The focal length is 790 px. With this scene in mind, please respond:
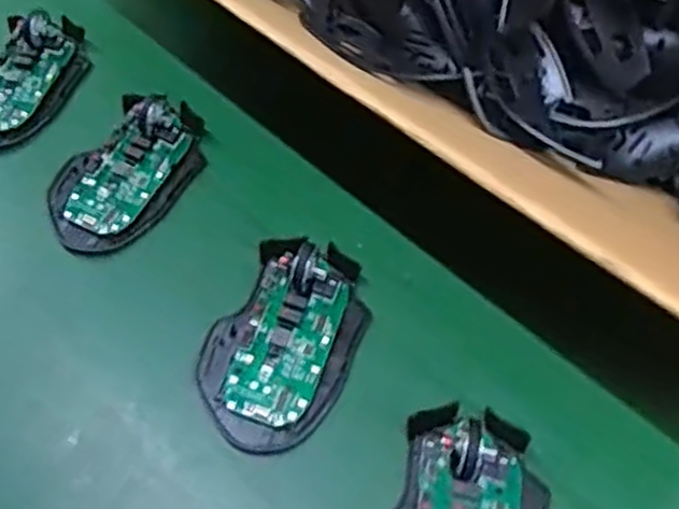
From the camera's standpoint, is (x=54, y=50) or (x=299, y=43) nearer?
(x=299, y=43)

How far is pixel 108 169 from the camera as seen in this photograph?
1.554 feet

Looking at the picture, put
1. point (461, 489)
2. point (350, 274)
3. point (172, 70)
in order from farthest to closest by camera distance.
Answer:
point (172, 70) > point (350, 274) > point (461, 489)

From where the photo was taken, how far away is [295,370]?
0.408 m

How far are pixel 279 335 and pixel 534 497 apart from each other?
144mm

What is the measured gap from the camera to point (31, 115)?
50.1 cm

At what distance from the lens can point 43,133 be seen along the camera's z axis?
1.632 ft

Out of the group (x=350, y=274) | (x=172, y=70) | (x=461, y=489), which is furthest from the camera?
(x=172, y=70)

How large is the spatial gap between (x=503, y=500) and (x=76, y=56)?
390 millimetres

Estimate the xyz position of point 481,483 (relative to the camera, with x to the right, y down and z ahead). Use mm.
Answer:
(64, 105, 381)

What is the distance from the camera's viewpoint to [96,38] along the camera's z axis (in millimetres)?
538

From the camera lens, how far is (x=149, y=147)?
0.482 metres

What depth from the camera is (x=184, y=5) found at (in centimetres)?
58.8

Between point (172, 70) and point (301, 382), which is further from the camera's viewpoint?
point (172, 70)

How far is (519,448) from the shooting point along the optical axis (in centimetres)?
39.1

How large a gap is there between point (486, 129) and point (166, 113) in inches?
8.14

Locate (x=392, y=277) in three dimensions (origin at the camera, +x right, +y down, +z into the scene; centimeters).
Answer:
(2.8, 1.2, 45.0)

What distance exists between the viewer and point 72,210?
0.457 metres

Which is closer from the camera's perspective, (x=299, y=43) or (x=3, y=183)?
(x=299, y=43)

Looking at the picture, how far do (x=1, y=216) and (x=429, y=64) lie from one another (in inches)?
10.49

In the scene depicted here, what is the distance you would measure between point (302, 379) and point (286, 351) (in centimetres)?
1.7

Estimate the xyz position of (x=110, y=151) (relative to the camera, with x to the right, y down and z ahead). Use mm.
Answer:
(-144, -64, 480)

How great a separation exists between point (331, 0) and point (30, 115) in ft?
0.724
